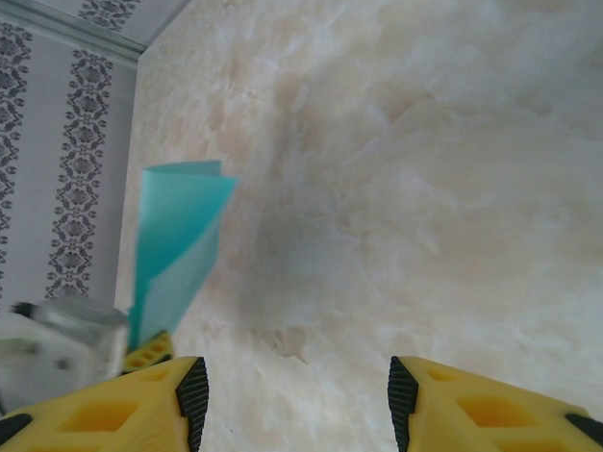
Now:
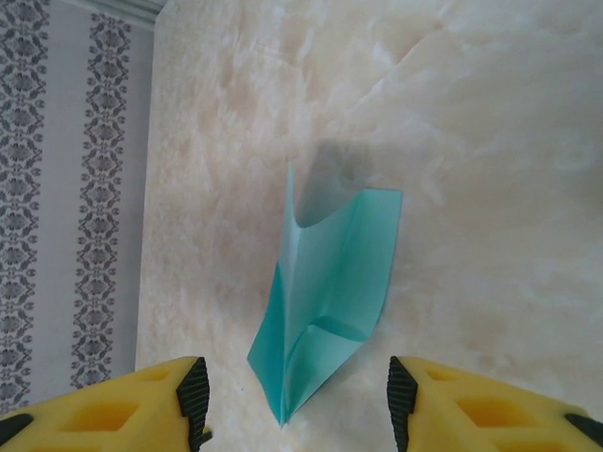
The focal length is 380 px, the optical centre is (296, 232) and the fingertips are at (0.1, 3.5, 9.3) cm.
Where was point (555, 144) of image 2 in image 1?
[537, 205]
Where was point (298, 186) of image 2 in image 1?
[293, 230]
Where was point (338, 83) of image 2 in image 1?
[333, 136]
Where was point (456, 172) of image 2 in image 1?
[449, 224]
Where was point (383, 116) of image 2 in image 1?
[378, 170]
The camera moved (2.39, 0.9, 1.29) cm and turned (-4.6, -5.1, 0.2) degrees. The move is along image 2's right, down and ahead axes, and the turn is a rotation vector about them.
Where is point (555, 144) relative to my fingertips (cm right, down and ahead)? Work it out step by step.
In image 1: (537, 205)
Lens distortion: small
Without the rotation = (537, 205) rotated by (4.6, 5.1, -0.2) degrees = (590, 170)
Shift in x = 590 − 555 = 35 px
Pixels from centre = 590 − 296 = 294 px
Depth = (focal length × move right − pixels from centre × move ahead) / shift = (380 × 2.39 − 294 × 1.29) / 35 = (908.2 − 379.26) / 35 = 528.94 / 35 = 15.1 cm
Right of the camera = (x − centre x) × depth / focal length = (555 − 296) × 15.1 / 380 = 10.3 cm
Down from the camera = (y − centre y) × depth / focal length = (144 − 232) × 15.1 / 380 = -3.5 cm
Offset = (right, down, depth) − fingertips = (10.3, -3.5, 15.1) − (0.1, 3.5, 9.3) = (10.2, -7.0, 5.8) cm
Between the fingers? no
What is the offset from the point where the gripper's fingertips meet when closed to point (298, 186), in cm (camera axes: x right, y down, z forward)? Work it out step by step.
In image 1: (293, 230)
Lens distortion: small
Without the rotation = (293, 230) rotated by (4.6, 5.1, -0.2) degrees = (327, 199)
Shift in x = 327 − 298 = 29 px
Pixels from centre = 327 − 296 = 31 px
Depth = (focal length × move right − pixels from centre × move ahead) / shift = (380 × 2.39 − 31 × 1.29) / 29 = (908.2 − 39.99) / 29 = 868.21 / 29 = 29.9 cm
Right of the camera = (x − centre x) × depth / focal length = (298 − 296) × 29.9 / 380 = 0.2 cm
Down from the camera = (y − centre y) × depth / focal length = (186 − 232) × 29.9 / 380 = -3.6 cm
Offset = (right, down, depth) − fingertips = (0.2, -3.6, 29.9) − (0.1, 3.5, 9.3) = (0.1, -7.1, 20.6) cm
Between the fingers? no
